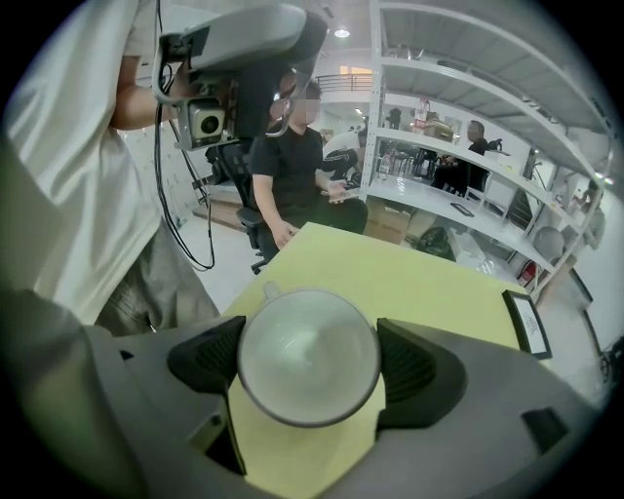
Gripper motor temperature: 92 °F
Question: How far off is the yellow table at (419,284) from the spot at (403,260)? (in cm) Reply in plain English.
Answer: Straight-line distance, the spot at (403,260) to the yellow table at (419,284): 5.5 centimeters.

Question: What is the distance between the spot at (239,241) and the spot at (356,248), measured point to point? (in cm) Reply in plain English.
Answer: The Euclidean distance from the spot at (239,241) to the spot at (356,248) measures 159.3 centimeters.

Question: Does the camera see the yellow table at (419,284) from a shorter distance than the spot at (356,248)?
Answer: yes

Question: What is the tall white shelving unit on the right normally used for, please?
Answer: Storing items

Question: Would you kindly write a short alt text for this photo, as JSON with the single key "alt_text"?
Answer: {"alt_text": "A wrist-camera view of a gripper holding a white cup over a yellow table, with people and metal shelves in the background."}

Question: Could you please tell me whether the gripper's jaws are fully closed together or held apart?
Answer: Held apart, around a cup

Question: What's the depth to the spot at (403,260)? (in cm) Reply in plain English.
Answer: Along the camera's viewing axis, the spot at (403,260) is 25.3 centimeters out.

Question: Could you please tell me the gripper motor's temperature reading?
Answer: The gripper motor's temperature reading is 92 °F.

